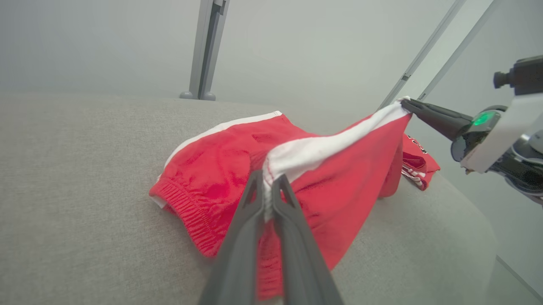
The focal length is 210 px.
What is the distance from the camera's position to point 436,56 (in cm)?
103.0

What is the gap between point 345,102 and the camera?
1.04 metres

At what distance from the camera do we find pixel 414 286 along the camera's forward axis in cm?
23.3

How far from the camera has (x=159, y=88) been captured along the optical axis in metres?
0.61

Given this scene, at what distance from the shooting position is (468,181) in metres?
0.92

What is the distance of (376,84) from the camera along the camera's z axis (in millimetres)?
1055

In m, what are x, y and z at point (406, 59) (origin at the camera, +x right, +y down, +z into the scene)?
(0.682, -0.520, 1.022)

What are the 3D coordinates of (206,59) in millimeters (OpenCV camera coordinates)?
(-198, -316, 633)

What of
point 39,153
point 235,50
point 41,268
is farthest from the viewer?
point 235,50

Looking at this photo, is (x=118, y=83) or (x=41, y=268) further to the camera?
(x=118, y=83)

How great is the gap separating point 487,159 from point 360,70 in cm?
86.7

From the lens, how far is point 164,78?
0.60 meters

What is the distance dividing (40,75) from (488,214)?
161.6 centimetres

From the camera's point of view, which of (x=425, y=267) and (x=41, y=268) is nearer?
(x=41, y=268)

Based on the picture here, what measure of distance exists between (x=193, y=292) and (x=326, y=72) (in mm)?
899

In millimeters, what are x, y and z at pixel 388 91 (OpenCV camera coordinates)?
(653, -398, 1143)

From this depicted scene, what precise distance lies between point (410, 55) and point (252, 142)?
1154 millimetres

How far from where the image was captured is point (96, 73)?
0.51 metres

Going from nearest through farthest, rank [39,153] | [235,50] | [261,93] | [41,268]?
[41,268] → [39,153] → [235,50] → [261,93]

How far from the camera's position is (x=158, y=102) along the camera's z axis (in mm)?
332

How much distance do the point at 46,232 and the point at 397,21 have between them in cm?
116.5

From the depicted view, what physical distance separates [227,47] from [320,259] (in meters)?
0.70

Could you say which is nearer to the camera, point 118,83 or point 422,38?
point 118,83
